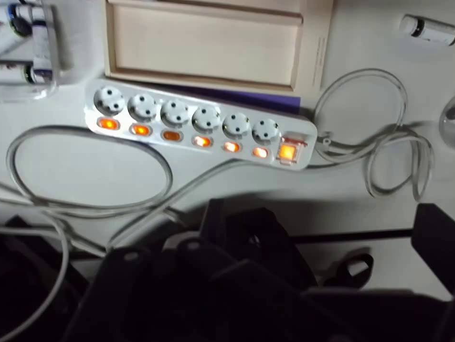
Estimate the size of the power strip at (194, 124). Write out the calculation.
Actual span ~ 31.4 cm
Edge pixels: (85, 103), (313, 147)
Apparent span = sqrt((313 - 85)**2 + (147 - 103)**2) = 232 px
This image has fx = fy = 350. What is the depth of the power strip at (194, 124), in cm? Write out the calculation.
Depth = focal length * actual span / apparent span = 350 * 31.4 / 232 = 47.4 cm
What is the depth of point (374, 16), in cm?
48.4
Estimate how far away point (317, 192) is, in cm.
58.4
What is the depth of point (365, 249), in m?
0.641
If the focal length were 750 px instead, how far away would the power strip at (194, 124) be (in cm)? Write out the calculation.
Depth = focal length * actual span / apparent span = 750 * 31.4 / 232 = 101.5 cm
